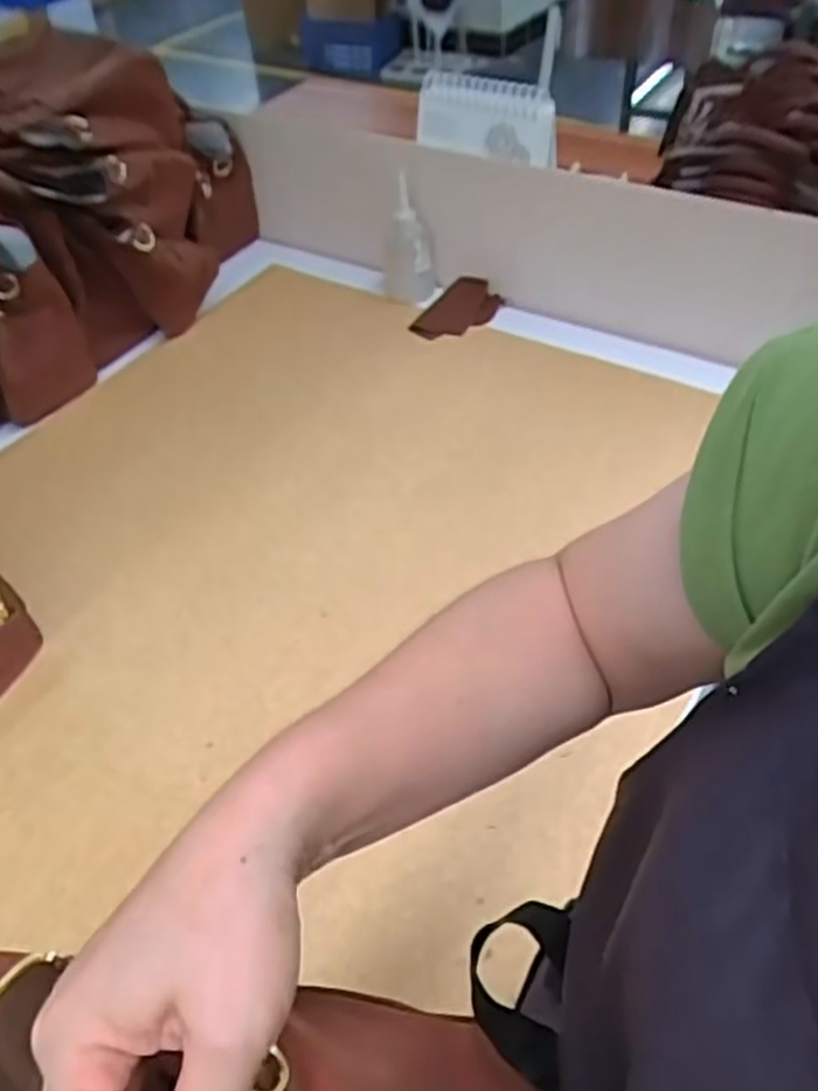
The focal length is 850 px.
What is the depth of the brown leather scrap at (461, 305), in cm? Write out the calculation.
Endpoints: (425, 339), (486, 280)
Physical size ≈ 10.9 cm
Size in the image = √((486 − 425)² + (339 − 280)²) = 85 px
Depth = focal length × physical size / size in the image = 850 × 10.9 / 85 = 109.0 cm
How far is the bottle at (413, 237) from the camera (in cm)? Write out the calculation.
Endpoints: (403, 171), (403, 302)
Physical size ≈ 16.8 cm
Size in the image = 302 − 171 = 131 px
Depth = focal length × physical size / size in the image = 850 × 16.8 / 131 = 109.0 cm
